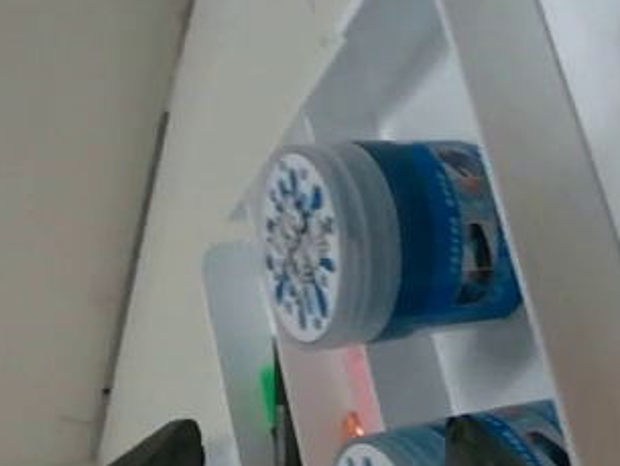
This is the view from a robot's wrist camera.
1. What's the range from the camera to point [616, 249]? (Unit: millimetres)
222 mm
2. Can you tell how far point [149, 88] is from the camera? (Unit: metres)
0.646 m
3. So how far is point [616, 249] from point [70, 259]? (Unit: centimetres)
62.8 cm
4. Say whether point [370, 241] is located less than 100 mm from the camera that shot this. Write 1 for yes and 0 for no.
0
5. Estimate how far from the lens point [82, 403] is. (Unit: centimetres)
96.5 cm
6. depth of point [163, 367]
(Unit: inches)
27.8 in
